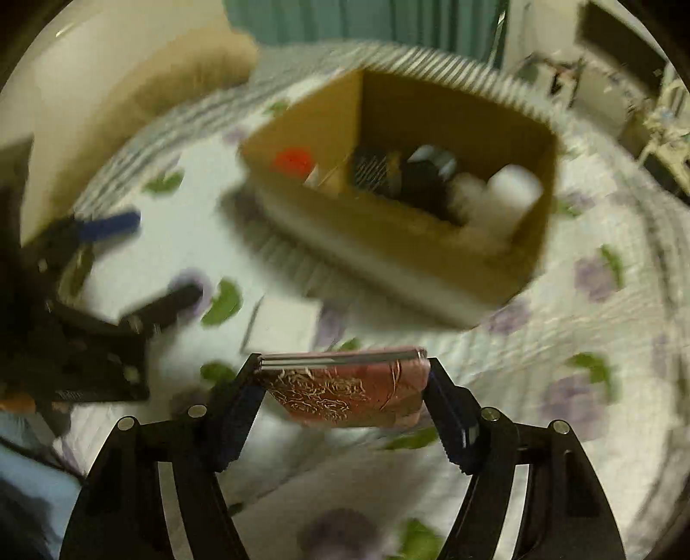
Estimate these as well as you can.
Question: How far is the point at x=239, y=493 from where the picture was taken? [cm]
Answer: 14.6

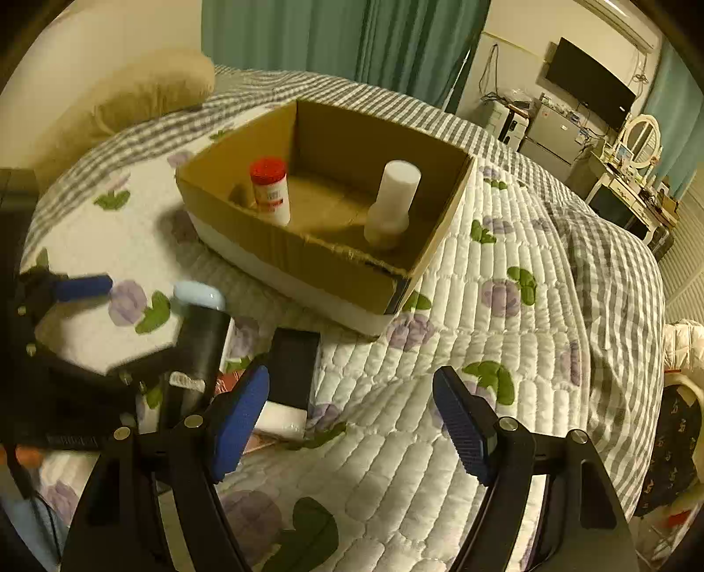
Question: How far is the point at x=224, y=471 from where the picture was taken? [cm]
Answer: 6.1

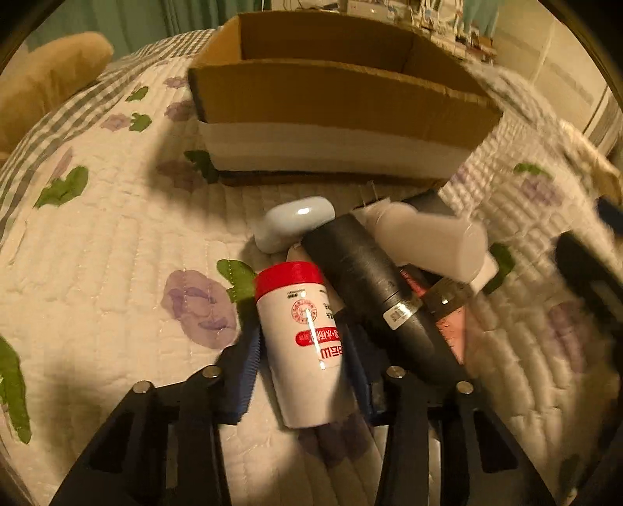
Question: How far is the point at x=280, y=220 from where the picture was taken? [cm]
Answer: 13.2

